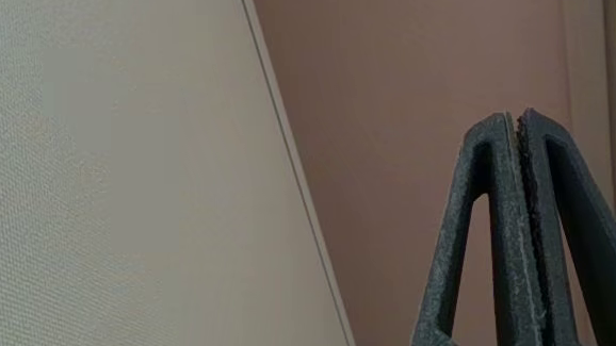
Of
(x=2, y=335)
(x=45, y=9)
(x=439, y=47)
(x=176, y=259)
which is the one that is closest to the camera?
(x=2, y=335)

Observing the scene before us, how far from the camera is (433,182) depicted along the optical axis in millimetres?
665

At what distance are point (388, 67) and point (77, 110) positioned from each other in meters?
0.362

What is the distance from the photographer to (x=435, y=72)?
60.8 cm

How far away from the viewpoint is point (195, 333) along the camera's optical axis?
36.3 cm

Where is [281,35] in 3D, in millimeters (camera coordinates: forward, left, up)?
(617, 19, 119)

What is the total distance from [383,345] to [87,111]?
55.2cm

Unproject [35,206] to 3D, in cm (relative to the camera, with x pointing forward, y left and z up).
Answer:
(26.3, 9.1, -1.1)

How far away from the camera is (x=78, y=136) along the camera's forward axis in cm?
29.4

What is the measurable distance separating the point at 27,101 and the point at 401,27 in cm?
38.4

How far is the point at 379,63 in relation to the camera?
0.613 m

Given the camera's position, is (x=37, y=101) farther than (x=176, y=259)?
No

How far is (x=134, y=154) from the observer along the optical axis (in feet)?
1.094

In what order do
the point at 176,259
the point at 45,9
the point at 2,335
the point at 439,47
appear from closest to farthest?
the point at 2,335, the point at 45,9, the point at 176,259, the point at 439,47

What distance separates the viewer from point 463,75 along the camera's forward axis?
604 mm

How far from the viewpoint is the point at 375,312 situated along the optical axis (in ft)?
2.489

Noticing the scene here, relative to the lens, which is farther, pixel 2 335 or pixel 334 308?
pixel 334 308

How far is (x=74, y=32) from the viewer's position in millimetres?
303

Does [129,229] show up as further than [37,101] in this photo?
Yes

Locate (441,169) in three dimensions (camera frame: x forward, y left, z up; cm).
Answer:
(65.5, -12.9, 0.3)

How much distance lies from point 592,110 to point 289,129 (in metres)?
0.264

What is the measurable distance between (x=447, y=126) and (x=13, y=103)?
436 millimetres

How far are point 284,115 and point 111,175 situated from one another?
11.47 inches
